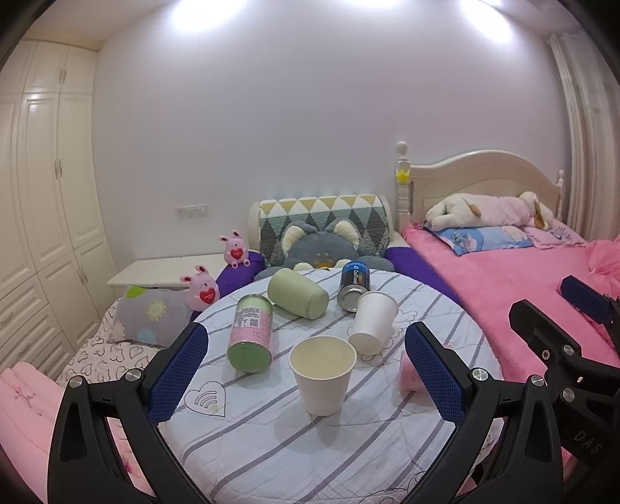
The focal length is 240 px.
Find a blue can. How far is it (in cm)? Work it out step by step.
Position in the image: (356, 273)
Opposite edges: (340, 284), (369, 289)
Span in the image = sqrt((369 - 340)^2 + (289 - 284)^2) = 29 px
True span ≈ 5.5 cm
Distance = focal length * true span / span in the image = 240 * 5.5 / 29 = 45.5 cm
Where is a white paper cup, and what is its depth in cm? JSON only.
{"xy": [321, 363], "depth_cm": 26.0}
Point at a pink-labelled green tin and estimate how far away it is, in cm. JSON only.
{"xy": [248, 352], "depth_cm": 29.6}
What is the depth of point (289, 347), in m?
0.360
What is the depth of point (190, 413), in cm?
23.4
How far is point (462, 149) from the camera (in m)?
1.106
